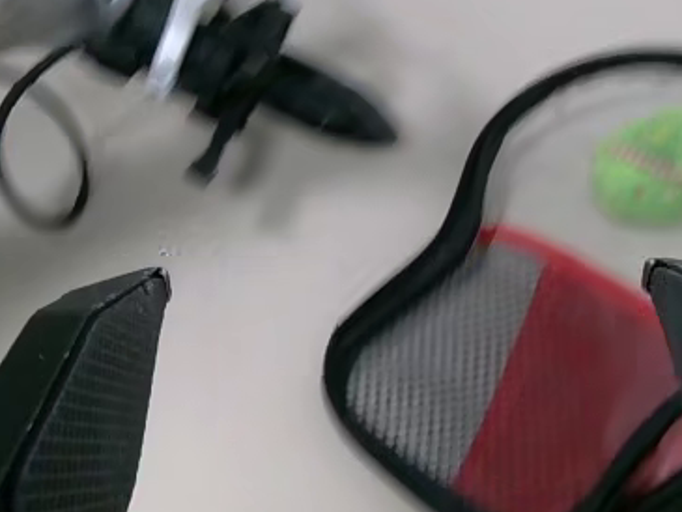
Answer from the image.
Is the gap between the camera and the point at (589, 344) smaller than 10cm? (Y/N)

N.

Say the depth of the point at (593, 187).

34.4cm.

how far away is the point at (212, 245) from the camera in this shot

35.0cm.

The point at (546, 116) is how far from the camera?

37.9cm.

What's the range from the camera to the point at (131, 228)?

36.1cm.

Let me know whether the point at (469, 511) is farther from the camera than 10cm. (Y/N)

Y.

